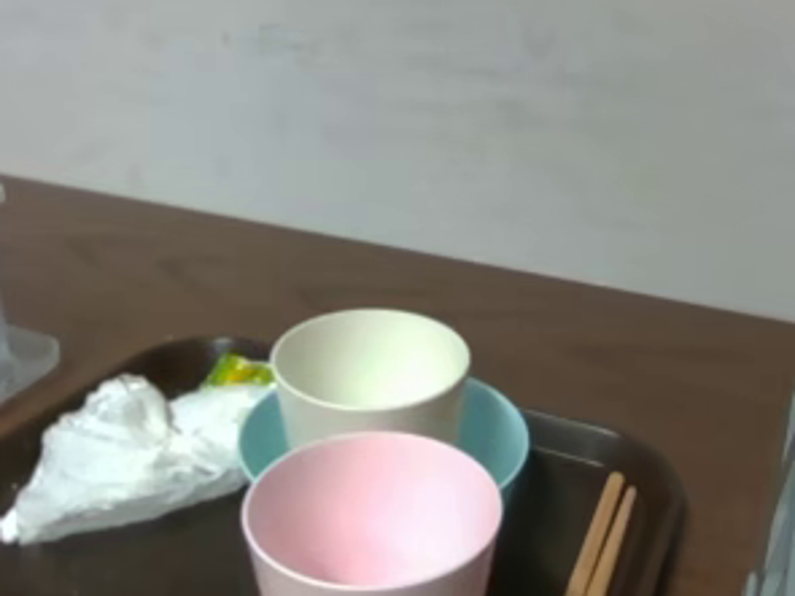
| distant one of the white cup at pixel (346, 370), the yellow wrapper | yellow wrapper |
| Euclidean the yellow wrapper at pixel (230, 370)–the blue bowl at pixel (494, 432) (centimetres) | 16.2 |
